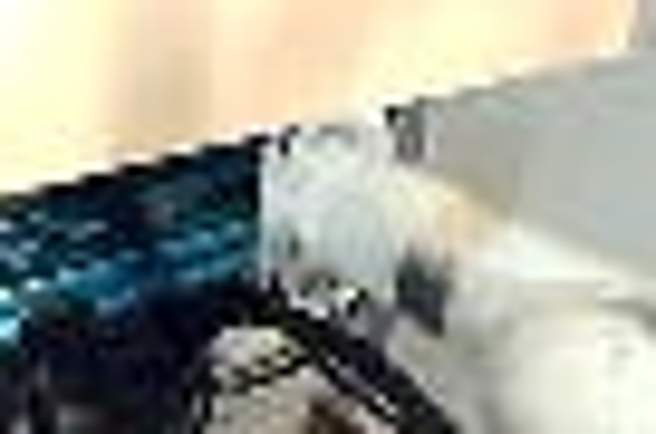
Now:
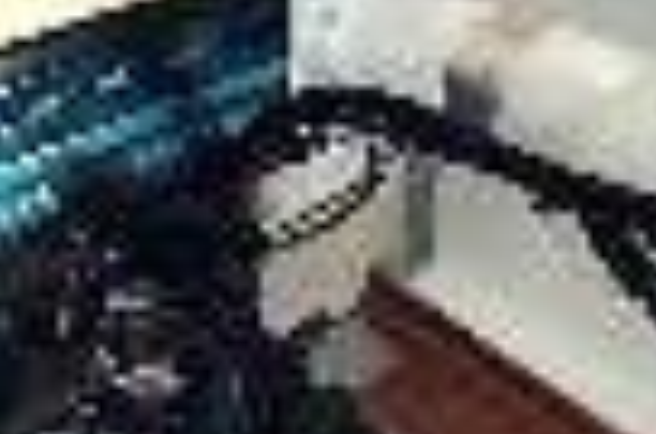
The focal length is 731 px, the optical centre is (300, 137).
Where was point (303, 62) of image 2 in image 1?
[270, 236]
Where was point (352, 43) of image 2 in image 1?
[316, 219]
